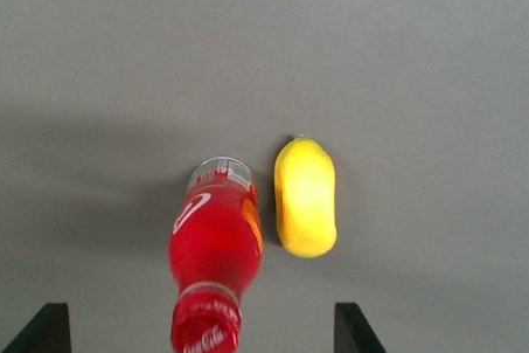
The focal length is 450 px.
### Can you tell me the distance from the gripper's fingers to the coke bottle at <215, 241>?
0.06m

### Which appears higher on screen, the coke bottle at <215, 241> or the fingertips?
the coke bottle at <215, 241>

